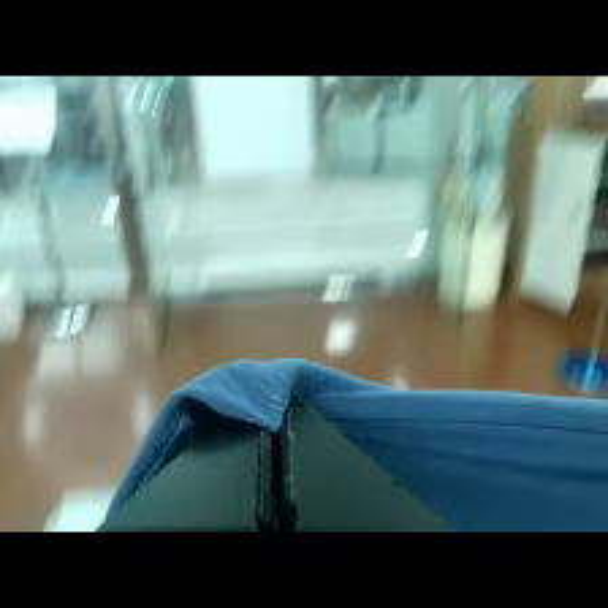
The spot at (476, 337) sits 1346 mm from the camera.
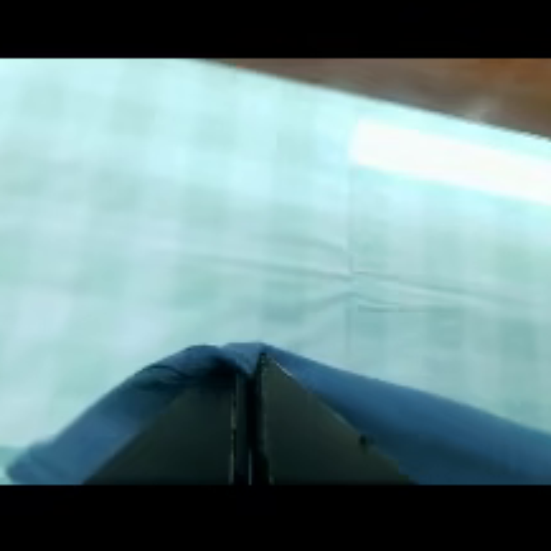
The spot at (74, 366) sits 465 mm from the camera.
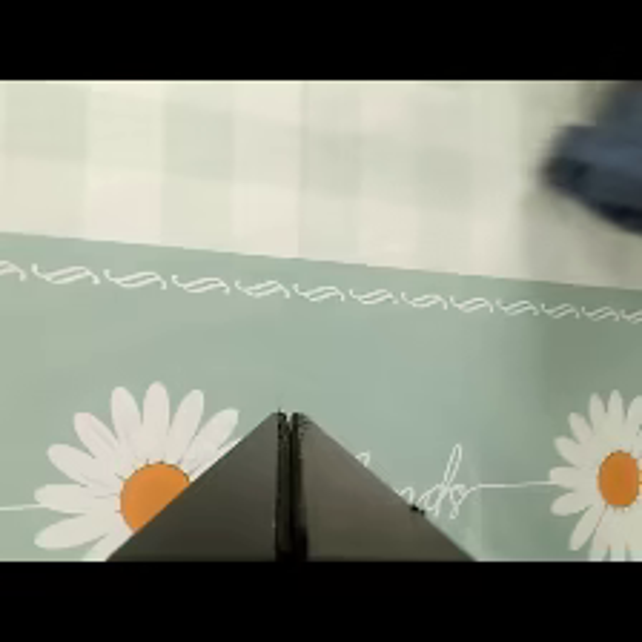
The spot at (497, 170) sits 443 mm from the camera.
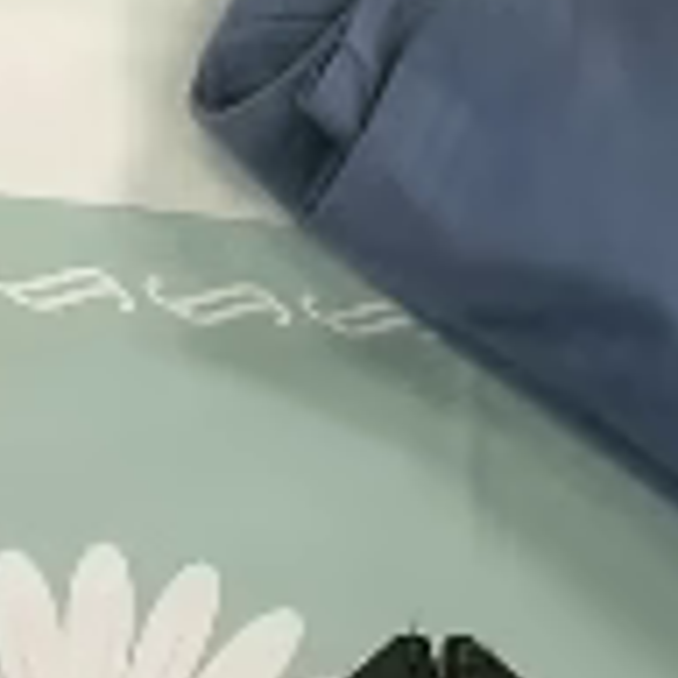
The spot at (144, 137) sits 370 mm from the camera.
